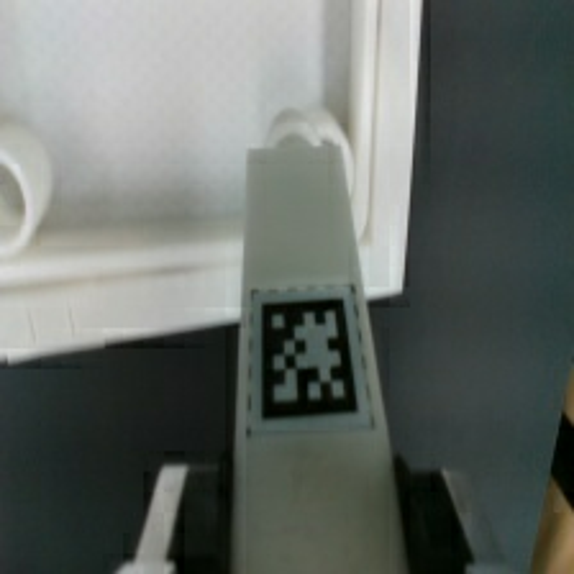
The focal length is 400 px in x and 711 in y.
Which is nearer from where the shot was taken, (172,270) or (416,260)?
(172,270)

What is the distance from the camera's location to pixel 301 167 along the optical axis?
0.408 feet

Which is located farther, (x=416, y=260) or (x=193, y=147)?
(x=416, y=260)

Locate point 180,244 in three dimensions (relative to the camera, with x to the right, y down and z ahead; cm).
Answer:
(-6.0, -1.1, 21.9)

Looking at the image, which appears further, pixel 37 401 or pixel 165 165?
pixel 37 401

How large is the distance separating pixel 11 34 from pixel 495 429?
0.350 m

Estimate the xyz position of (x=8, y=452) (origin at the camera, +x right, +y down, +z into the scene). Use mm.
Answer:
(-185, 63, 266)

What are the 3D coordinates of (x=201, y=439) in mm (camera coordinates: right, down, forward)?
(-63, 62, 283)

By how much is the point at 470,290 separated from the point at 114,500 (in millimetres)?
263

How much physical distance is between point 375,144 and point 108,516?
0.764 feet

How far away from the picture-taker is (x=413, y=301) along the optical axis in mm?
278

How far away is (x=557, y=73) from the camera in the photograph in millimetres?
249

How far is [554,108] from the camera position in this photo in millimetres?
255

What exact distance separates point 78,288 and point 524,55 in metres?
0.266

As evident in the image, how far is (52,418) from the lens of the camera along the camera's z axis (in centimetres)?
26.3

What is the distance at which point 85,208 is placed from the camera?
22.9 centimetres

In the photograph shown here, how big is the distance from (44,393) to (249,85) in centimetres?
17.0

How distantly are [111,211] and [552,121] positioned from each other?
271 millimetres

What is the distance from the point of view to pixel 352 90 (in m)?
0.225

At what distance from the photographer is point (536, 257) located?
0.282 meters

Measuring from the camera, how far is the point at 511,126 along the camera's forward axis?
25.4 centimetres
